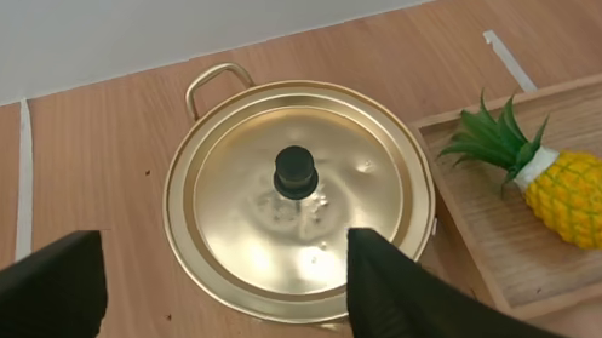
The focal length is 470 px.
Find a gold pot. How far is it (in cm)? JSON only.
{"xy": [298, 195], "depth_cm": 29.1}
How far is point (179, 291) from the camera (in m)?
0.346
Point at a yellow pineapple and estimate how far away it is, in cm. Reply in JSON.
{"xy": [571, 187], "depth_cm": 29.8}
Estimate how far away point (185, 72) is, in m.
0.462
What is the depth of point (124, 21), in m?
0.413
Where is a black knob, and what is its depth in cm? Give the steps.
Location: (294, 170)
Endpoints: (296, 145), (296, 200)
Apparent size = 200 − 145 = 55 px
True size ≈ 3.5 cm
Distance = focal length × true size ÷ apparent size = 470 × 3.5 ÷ 55 = 29.9 cm
